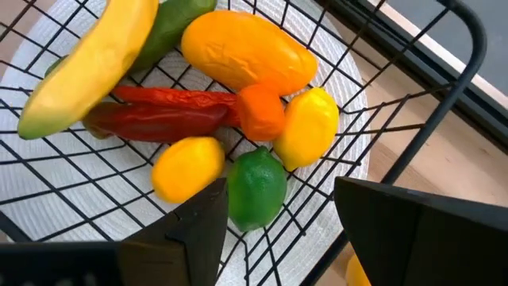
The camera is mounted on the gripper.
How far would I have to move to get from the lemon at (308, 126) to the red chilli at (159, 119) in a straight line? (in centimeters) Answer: 12 cm
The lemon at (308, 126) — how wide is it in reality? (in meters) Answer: 0.04 m
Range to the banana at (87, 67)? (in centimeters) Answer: 18 cm
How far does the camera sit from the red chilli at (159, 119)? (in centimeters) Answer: 21 cm
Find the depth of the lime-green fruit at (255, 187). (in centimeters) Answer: 20 cm
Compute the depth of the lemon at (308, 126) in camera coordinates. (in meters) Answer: 0.20 m
